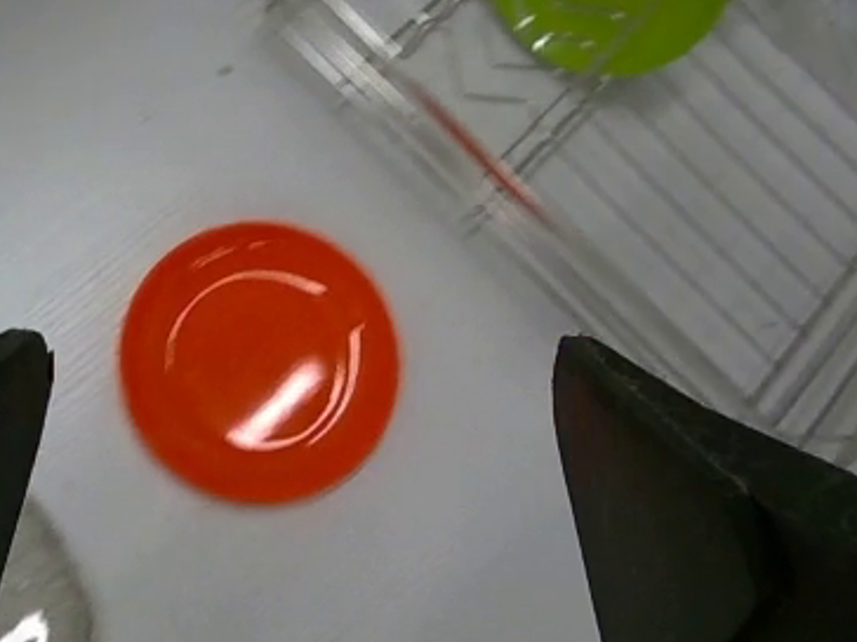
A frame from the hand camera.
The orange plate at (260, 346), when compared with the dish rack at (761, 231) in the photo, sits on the left.
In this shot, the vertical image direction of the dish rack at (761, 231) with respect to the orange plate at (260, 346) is up.
